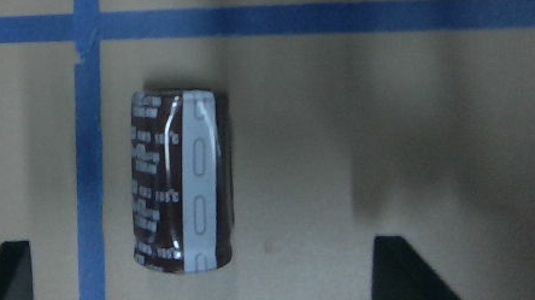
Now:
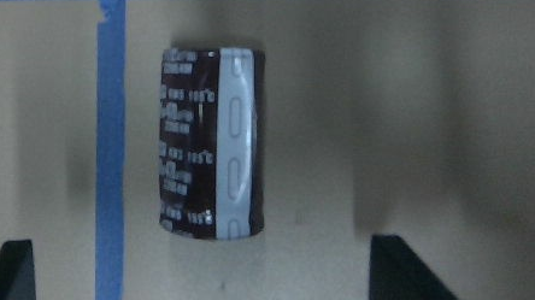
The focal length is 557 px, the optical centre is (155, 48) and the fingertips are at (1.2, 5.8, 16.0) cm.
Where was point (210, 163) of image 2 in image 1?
[176, 201]
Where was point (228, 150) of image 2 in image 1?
[193, 188]
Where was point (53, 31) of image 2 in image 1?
[32, 73]
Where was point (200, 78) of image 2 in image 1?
[165, 122]
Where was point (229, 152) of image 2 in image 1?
[194, 190]
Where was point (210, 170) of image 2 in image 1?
[176, 208]
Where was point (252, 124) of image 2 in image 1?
[216, 162]
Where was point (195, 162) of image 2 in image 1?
[163, 200]
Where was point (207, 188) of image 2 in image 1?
[175, 225]
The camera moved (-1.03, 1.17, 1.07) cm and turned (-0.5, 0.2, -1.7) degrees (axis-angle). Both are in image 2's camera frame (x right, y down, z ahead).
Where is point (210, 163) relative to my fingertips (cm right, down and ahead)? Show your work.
Match in image 1: (176, 201)
Lens distortion: small
With the camera's turn undone = (176, 201) rotated by (0.5, -0.2, 1.7) degrees = (170, 196)
Disparity in x = 170 - 210 = -40 px
Pixels from centre = 170 - 155 = 15 px
Depth = (focal length · move right - pixels from centre · move ahead) / disparity = (557 · (-1.03) - 15 · 1.07) / (-40) = (-573.71 - 16.05) / (-40) = -589.76 / (-40) = 14.7 cm
Right of the camera = (x - centre x) · depth / focal length = (210 - 155) · 14.7 / 557 = 1.5 cm
Down from the camera = (y - centre y) · depth / focal length = (163 - 48) · 14.7 / 557 = 3.0 cm
From the fingertips = (right, down, depth) - fingertips = (1.5, 3.0, 14.7) - (1.2, 5.8, 16.0) = (0.3, -2.8, -1.3) cm
Between the fingers? no
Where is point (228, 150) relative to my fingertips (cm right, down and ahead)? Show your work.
Match in image 1: (193, 188)
Lens distortion: small
With the camera's turn undone = (193, 188) rotated by (0.5, -0.2, 1.7) degrees = (187, 184)
Disparity in x = 187 - 228 = -41 px
Pixels from centre = 187 - 155 = 32 px
Depth = (focal length · move right - pixels from centre · move ahead) / disparity = (557 · (-1.03) - 32 · 1.07) / (-41) = (-573.71 - 34.24) / (-41) = -607.95 / (-41) = 14.8 cm
Right of the camera = (x - centre x) · depth / focal length = (228 - 155) · 14.8 / 557 = 1.9 cm
Down from the camera = (y - centre y) · depth / focal length = (150 - 48) · 14.8 / 557 = 2.7 cm
From the fingertips = (right, down, depth) - fingertips = (1.9, 2.7, 14.8) - (1.2, 5.8, 16.0) = (0.7, -3.1, -1.2) cm
Between the fingers? no
